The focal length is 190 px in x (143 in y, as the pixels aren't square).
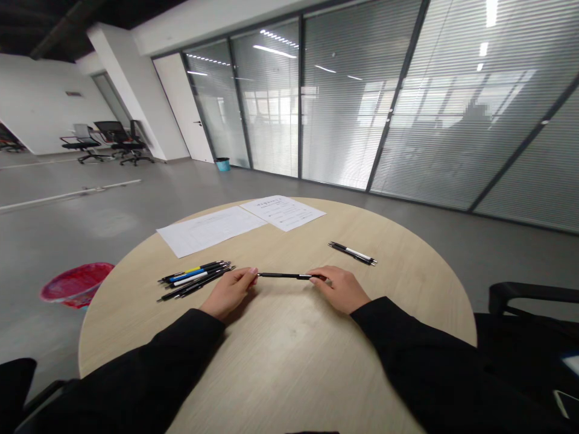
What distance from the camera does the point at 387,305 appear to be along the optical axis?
0.35m

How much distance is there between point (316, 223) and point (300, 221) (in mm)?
59

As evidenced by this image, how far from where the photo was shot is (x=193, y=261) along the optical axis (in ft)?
1.70

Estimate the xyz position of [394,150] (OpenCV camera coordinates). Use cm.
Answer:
(198.1, -167.8, 359.2)

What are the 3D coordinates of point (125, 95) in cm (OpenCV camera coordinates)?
(-318.5, -315.5, 385.5)

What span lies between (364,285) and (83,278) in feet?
5.15

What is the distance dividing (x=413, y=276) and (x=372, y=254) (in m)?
0.11

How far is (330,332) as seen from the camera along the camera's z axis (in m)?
0.34

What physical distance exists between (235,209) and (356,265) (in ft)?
1.76

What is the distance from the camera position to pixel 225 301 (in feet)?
1.09

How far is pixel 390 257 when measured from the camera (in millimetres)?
510

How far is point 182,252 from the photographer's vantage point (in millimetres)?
544

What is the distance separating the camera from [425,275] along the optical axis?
0.45 metres

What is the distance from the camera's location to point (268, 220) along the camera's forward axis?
0.70 m

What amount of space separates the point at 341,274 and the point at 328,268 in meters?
0.03

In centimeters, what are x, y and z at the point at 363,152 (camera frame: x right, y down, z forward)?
(198.9, -231.6, 514.1)

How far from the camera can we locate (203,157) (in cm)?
457.1
